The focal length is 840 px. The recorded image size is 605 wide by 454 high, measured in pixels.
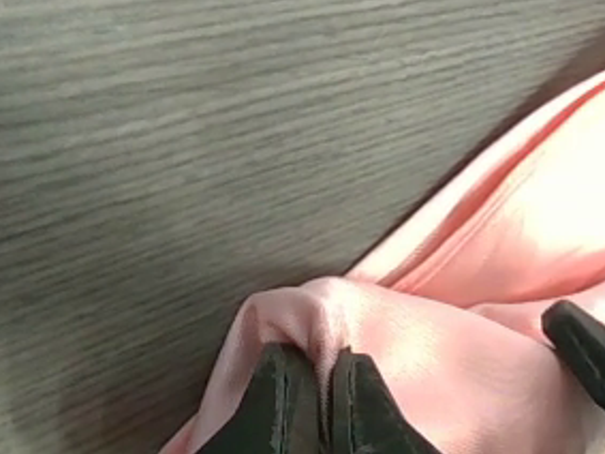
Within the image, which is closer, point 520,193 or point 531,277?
point 520,193

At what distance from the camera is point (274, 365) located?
0.411ft

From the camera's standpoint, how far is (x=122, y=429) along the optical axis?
145 mm

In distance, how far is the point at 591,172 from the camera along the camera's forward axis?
8.44 inches

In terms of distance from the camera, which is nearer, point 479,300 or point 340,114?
point 340,114

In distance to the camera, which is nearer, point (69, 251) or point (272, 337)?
point (69, 251)

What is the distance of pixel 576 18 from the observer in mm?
184

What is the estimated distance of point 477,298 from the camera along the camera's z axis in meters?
0.203

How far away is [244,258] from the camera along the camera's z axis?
144mm

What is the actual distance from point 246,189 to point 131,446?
0.170 ft

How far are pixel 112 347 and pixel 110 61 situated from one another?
0.048 meters

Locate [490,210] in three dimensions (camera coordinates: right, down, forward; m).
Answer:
(0.043, -0.004, 0.190)

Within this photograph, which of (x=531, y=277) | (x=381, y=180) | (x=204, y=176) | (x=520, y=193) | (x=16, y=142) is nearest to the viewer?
(x=16, y=142)

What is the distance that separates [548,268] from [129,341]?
126mm

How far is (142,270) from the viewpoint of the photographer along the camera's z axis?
0.128 meters

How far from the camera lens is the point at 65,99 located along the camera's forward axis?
10.3cm

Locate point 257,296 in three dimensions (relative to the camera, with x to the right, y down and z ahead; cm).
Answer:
(-0.8, 1.3, 15.2)

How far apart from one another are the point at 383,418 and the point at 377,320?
0.069 meters

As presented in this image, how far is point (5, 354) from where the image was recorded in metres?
0.118

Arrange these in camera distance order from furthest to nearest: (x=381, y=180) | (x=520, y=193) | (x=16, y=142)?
(x=520, y=193) > (x=381, y=180) > (x=16, y=142)

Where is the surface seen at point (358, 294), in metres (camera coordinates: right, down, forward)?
(0.011, 0.013, 0.167)

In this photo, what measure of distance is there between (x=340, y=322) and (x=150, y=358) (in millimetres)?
36
